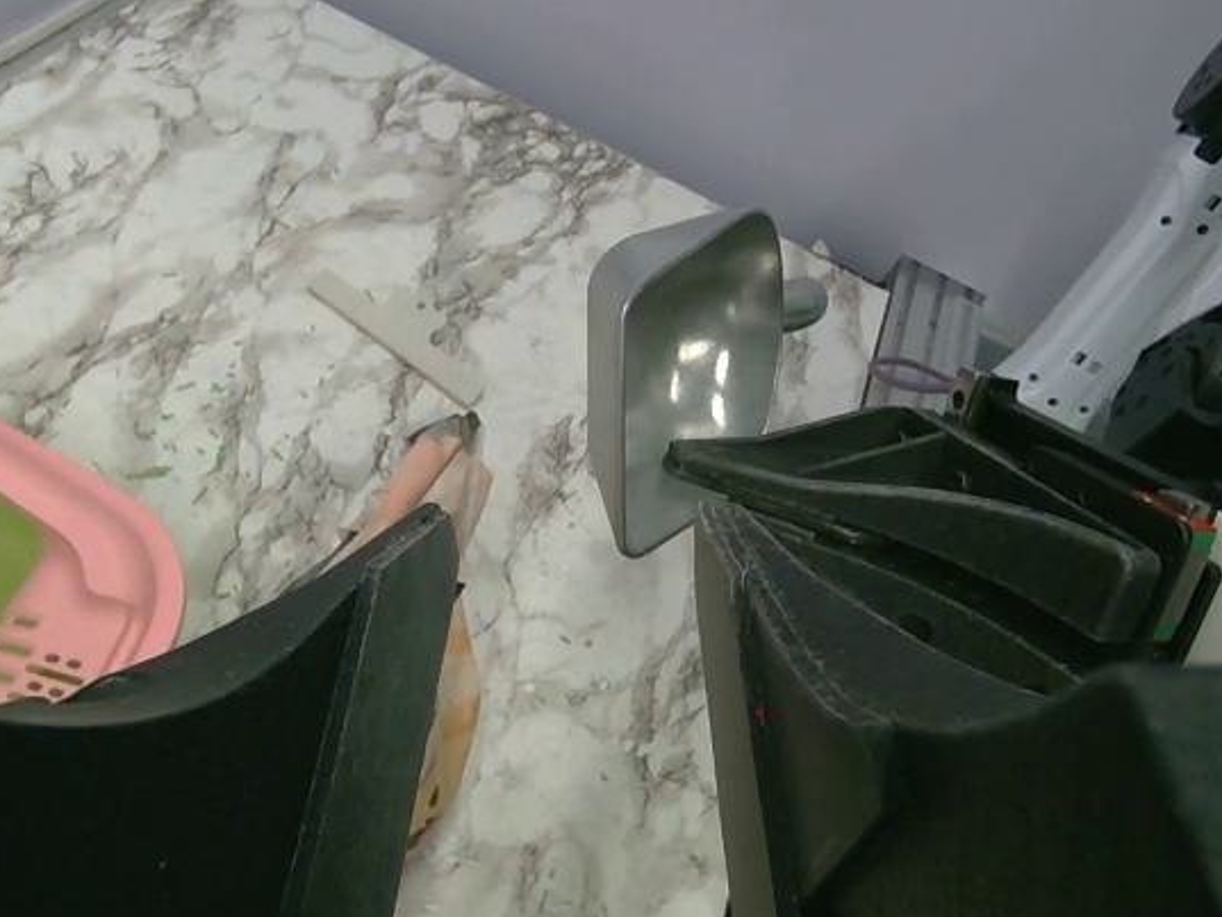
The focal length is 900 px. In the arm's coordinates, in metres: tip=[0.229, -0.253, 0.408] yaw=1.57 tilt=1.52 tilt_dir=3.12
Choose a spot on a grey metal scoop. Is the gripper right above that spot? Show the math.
Grey metal scoop: at (690, 301)
Going straight down, the gripper lands at: (380, 894)
Error right in the picture: about 0.047 m
Error up in the picture: about 0.110 m
Picture right, in the arm's axes = (cos(yaw), sin(yaw)) = (cos(1.57), sin(1.57)) = (0.001, 1.000)
Picture up, in the arm's axes = (-sin(yaw), cos(yaw)) = (-1.000, 0.001)
Move = error right * picture right + error up * picture up = 0.047 * (0.001, 1.000) + 0.110 * (-1.000, 0.001) = (-0.110, 0.047) m
New position = tip + move = (0.229, -0.253) + (-0.110, 0.047) = (0.119, -0.206) m
Length of the move = sqrt((-0.110)^2 + 0.047^2) = 0.120 m
Lined up (within 0.02 m)? 0.120 >= 0.02, so no
